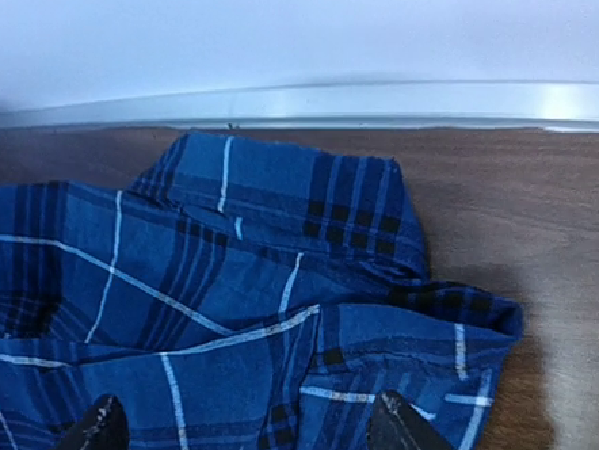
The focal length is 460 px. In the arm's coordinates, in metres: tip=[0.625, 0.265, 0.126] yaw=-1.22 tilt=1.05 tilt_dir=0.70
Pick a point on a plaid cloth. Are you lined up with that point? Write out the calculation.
Plaid cloth: pixel (244, 293)
Where the gripper would land, going straight down: (353, 416)
Gap right in the image ≈ -0.044 m
Gap up in the image ≈ 0.054 m
Image right, in the arm's axes = (cos(yaw), sin(yaw)) = (cos(-1.22), sin(-1.22)) = (0.344, -0.939)
Image up, in the arm's axes = (-sin(yaw), cos(yaw)) = (0.939, 0.344)
Move = gap right × image right + gap up × image up = -0.044 × (0.344, -0.939) + 0.054 × (0.939, 0.344) = (0.036, 0.060) m
Goal = tip + move = (0.625, 0.265) + (0.036, 0.060) = (0.661, 0.325) m
Length of the move = √(0.036² + 0.060²) = 0.070 m
Lined up (within 0.02 m)? 0.070 ≥ 0.02, so no
